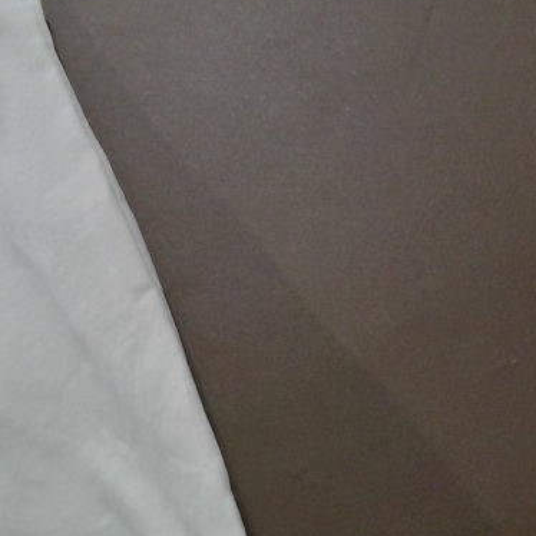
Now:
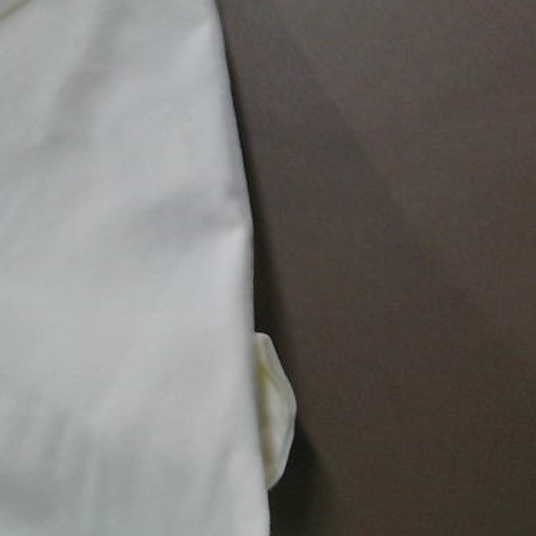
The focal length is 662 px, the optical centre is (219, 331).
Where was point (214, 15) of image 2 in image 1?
out of view
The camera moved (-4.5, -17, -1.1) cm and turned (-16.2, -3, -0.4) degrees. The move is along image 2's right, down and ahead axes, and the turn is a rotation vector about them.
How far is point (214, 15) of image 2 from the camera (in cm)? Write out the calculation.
Same point in image 1: out of view, so can't triangulate
Depth by eye ≈ 23.0 cm
